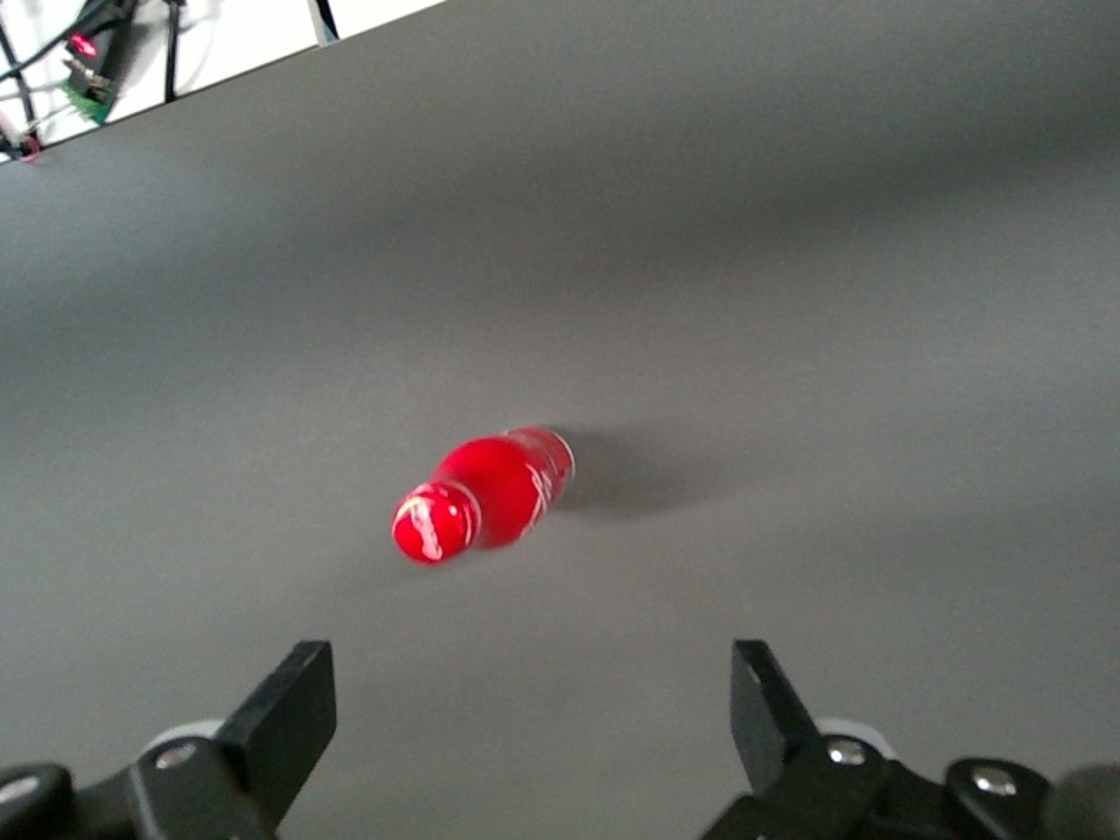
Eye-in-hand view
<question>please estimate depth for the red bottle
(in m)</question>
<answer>Approximately 0.275m</answer>
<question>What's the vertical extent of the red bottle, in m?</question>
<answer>Approximately 0.177m</answer>
